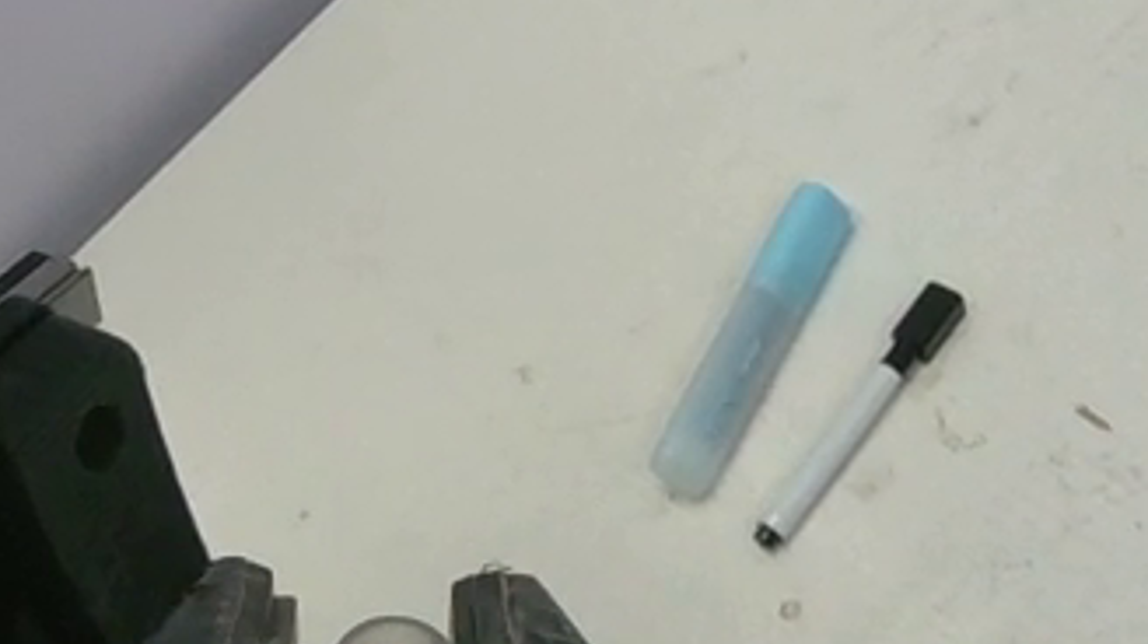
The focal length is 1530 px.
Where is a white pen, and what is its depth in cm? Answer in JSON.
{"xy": [932, 320], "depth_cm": 49.6}
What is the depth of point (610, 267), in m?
0.570
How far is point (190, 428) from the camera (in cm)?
62.1
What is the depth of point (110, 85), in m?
0.686
